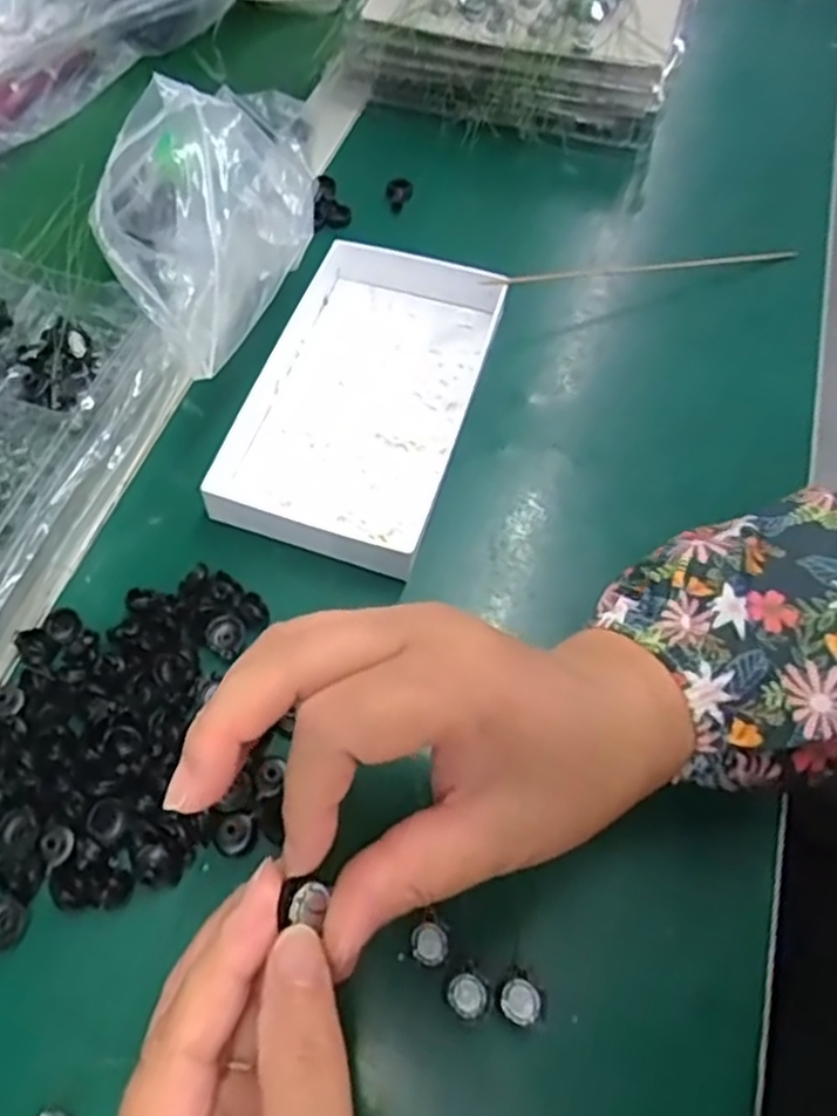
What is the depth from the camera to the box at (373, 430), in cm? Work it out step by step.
Edge pixels: (408, 252), (302, 549)
True size across the view: about 15.7 cm
Size in the image = sqrt((408 - 302)^2 + (549 - 252)^2) = 315 px
Focal length: about 790 px
Distance from the camera = focal length * true size / size in the image = 790 * 15.7 / 315 = 39.4 cm
